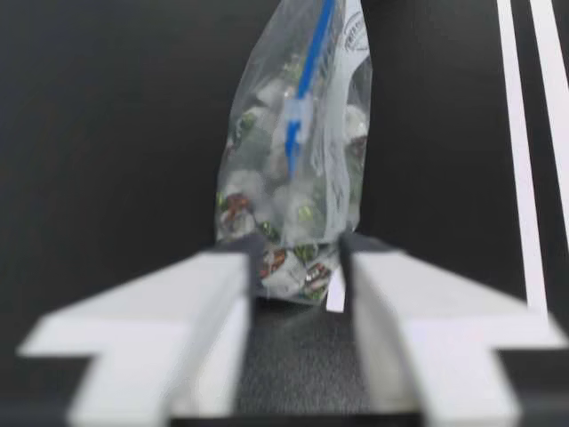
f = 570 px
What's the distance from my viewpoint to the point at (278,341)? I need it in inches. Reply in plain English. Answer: From the viewpoint of this photo, the point at (278,341) is 11.5 inches away.
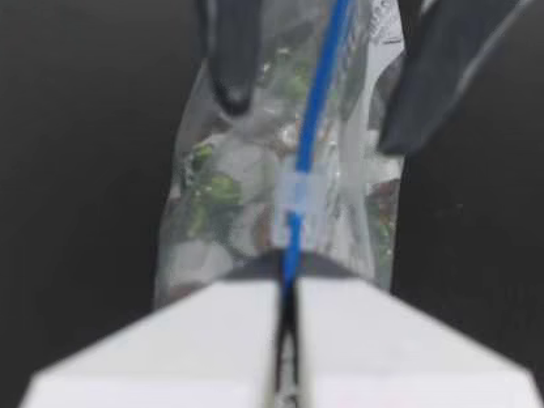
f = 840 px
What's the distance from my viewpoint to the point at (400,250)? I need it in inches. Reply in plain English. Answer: From the viewpoint of this photo, the point at (400,250) is 12.6 inches away.
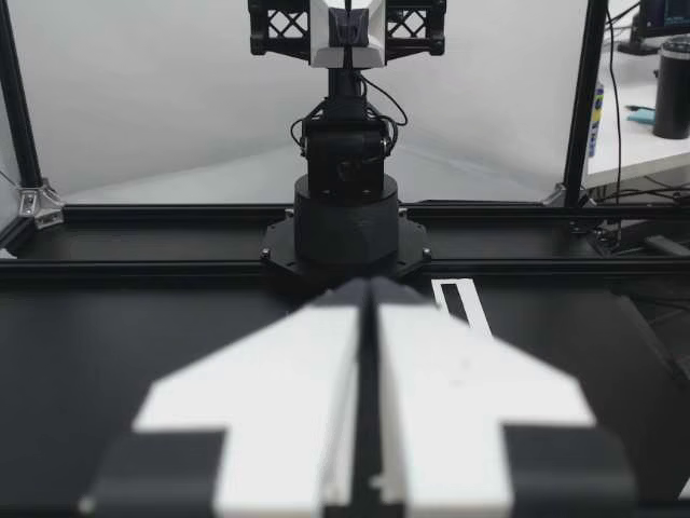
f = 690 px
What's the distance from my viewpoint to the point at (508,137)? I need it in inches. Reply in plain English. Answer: From the viewpoint of this photo, the point at (508,137) is 38.1 inches away.
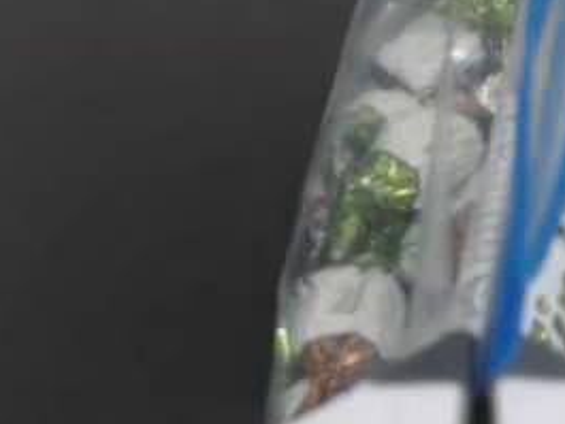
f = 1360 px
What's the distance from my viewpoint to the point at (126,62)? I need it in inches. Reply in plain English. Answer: From the viewpoint of this photo, the point at (126,62) is 13.8 inches away.
